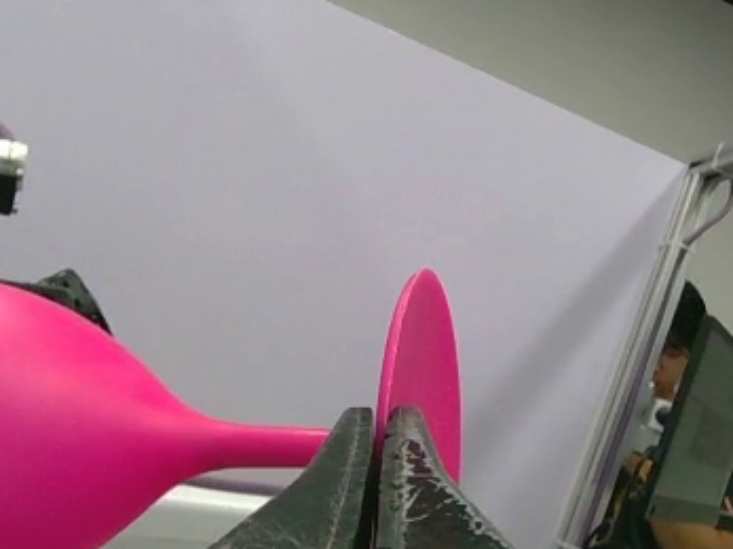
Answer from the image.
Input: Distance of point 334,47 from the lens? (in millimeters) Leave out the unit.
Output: 894
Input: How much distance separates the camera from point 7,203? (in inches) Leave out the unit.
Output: 14.9
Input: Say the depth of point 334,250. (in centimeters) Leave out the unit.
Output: 89.3
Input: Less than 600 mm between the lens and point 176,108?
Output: no
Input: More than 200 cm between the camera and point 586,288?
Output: no
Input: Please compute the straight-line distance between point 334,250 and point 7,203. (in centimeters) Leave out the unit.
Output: 53.0
